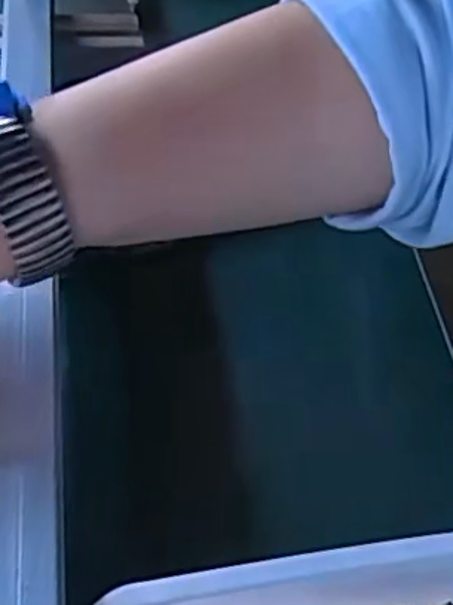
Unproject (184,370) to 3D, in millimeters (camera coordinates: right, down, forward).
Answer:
(-19, 30, 382)

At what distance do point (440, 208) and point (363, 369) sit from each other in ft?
0.29

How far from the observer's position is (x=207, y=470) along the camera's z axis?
38.7cm

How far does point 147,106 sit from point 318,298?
5.64 inches

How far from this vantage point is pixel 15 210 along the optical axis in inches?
9.15

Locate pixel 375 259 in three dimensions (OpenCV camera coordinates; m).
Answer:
(0.064, -0.019, 0.356)

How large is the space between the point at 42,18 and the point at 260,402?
0.23 metres

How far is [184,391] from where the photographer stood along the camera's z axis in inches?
15.09

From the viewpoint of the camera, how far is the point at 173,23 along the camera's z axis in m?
0.53

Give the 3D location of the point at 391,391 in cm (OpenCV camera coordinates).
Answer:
(7.3, 3.9, 36.9)

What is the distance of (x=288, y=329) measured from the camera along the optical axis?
0.37 meters

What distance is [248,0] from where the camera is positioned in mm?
544

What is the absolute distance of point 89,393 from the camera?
38.1 cm

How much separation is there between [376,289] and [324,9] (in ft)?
0.43

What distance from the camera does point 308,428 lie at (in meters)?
0.38

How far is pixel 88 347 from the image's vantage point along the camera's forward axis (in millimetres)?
377
